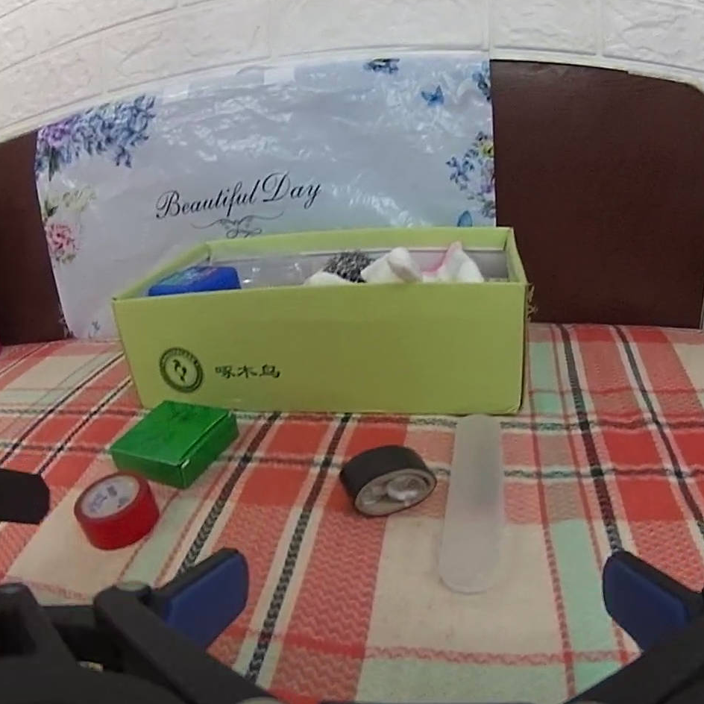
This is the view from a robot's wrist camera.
**Question:** Which of the black tape roll or the light green box at (398, 347) would throw a shadow covering more area if both stood equally far from a single light?
**Answer:** The light green box

**Question:** Which side of the frame, right or left, is free of the smaller green box at (174, 442)?
**Answer:** Right

**Question:** If this photo were flipped top to bottom, which half would the frosted tube appear in, left or right?
**Answer:** Right

**Question:** If the hand sits mid-frame, which side of it, right or left, has more room to spare because of the frosted tube?
**Answer:** Left

**Question:** Suppose the smaller green box at (174, 442) gets bumped rightward in the photo. Does that move it toward the centre?
**Answer:** Yes

